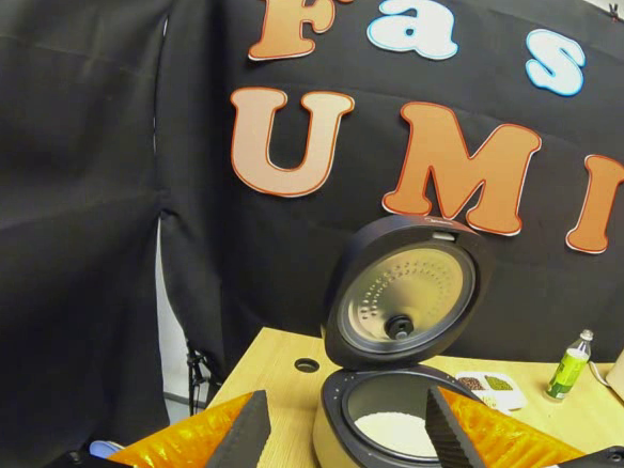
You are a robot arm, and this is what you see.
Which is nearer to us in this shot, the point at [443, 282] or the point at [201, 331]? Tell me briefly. That would be the point at [443, 282].
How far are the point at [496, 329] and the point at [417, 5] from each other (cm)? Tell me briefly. They're about 101.5 cm apart.
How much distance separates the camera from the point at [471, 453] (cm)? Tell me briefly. I'd say 7.8 cm.
